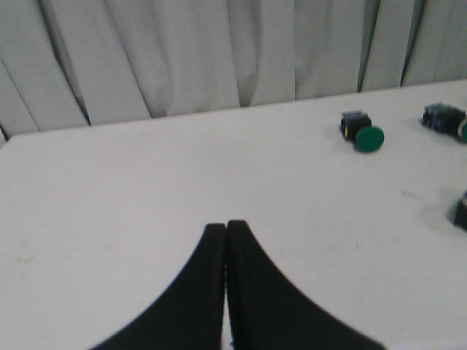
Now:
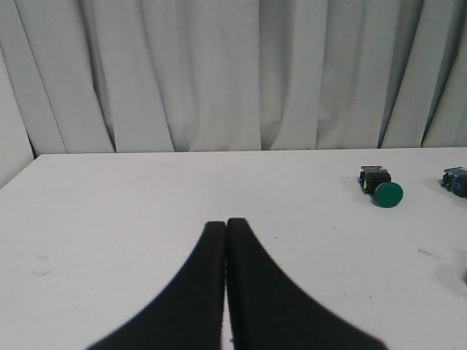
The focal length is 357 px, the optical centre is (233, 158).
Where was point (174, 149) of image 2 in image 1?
[151, 115]
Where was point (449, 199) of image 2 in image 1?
[430, 137]
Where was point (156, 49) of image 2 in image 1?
[115, 10]
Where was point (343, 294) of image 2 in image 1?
[330, 244]
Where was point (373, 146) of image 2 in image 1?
[353, 90]
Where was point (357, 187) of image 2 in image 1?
[339, 135]
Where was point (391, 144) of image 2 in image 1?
[371, 86]
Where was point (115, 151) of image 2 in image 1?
[89, 123]
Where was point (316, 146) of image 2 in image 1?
[295, 97]
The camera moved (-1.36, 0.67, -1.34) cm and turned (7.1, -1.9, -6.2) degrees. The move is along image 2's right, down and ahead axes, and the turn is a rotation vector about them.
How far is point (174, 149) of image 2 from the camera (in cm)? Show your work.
In image 1: (151, 115)
Lens distortion: small
Corrected for the turn = (151, 115) rotated by (-7.1, 1.9, 6.2) degrees = (167, 152)
Disparity in x = 167 - 174 = -7 px, too small to triangulate
Depth by eye ≈ 72.4 cm
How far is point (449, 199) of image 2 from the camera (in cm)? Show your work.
In image 1: (430, 137)
Lens distortion: small
Corrected for the turn = (430, 137) rotated by (-7.1, 1.9, 6.2) degrees = (445, 204)
Disparity in y = 204 - 199 = 5 px, too small to triangulate
Depth by eye ≈ 59.7 cm
